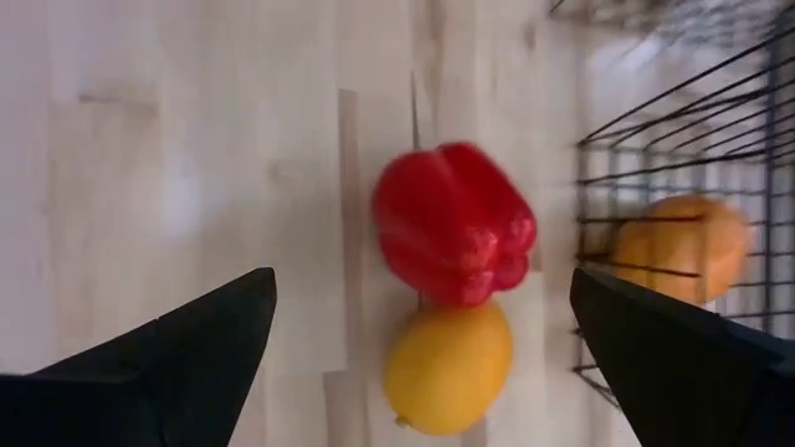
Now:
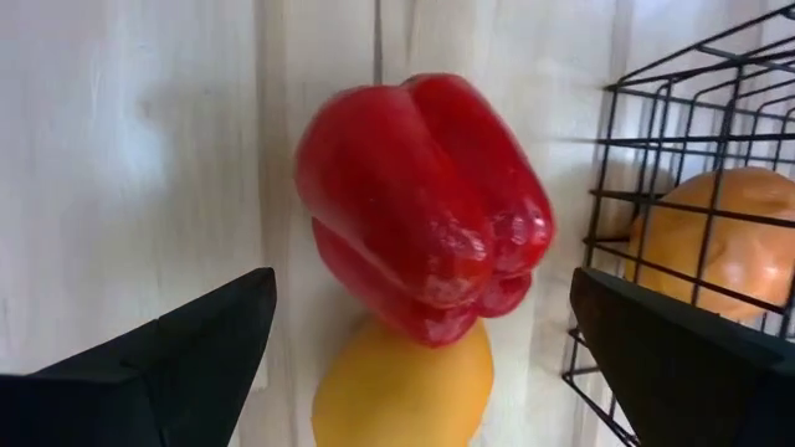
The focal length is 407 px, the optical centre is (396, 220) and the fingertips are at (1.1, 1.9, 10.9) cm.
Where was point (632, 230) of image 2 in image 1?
[611, 245]
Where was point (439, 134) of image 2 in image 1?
[460, 176]
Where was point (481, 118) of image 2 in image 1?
[486, 165]
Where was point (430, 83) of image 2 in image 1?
[452, 147]
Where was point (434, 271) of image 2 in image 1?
[466, 251]
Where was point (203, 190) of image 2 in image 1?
[306, 226]
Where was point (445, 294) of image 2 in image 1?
[473, 264]
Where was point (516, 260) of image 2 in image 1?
[516, 245]
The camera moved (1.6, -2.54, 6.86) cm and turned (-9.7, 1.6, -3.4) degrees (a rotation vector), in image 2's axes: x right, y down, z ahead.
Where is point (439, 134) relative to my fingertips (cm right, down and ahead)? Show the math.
In image 1: (460, 176)
Lens distortion: small
Without the rotation = (460, 176) rotated by (9.7, -1.6, 3.4) degrees = (455, 108)
Disparity in y = 108 - 134 = -26 px
Pixels from centre = 108 - 220 = -112 px
Depth = (focal length × move down - pixels from centre × move ahead) / disparity = (407 × (-2.54) - (-112) × 6.86) / (-26) = (-1033.78 - (-768.32)) / (-26) = -265.46 / (-26) = 10.2 cm
Right of the camera = (x - centre x) × depth / focal length = (439 - 396) × 10.2 / 407 = 1.1 cm
Down from the camera = (y - centre y) × depth / focal length = (134 - 220) × 10.2 / 407 = -2.2 cm
From the fingertips = (right, down, depth) - fingertips = (1.1, -2.2, 10.2) - (1.1, 1.9, 10.9) = (0.0, -4.1, -0.7) cm
Between the fingers? no
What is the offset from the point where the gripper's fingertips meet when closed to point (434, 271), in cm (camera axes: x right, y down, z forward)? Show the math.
In image 1: (466, 251)
Lens distortion: small
Without the rotation = (466, 251) rotated by (9.7, -1.6, 3.4) degrees = (454, 186)
Disparity in y = 186 - 271 = -85 px
Pixels from centre = 186 - 220 = -34 px
Depth = (focal length × move down - pixels from centre × move ahead) / disparity = (407 × (-2.54) - (-34) × 6.86) / (-85) = (-1033.78 - (-233.24)) / (-85) = -800.54 / (-85) = 9.4 cm
Right of the camera = (x - centre x) × depth / focal length = (434 - 396) × 9.4 / 407 = 0.9 cm
Down from the camera = (y - centre y) × depth / focal length = (271 - 220) × 9.4 / 407 = 1.2 cm
From the fingertips = (right, down, depth) - fingertips = (0.9, 1.2, 9.4) - (1.1, 1.9, 10.9) = (-0.2, -0.7, -1.5) cm
Between the fingers? maybe
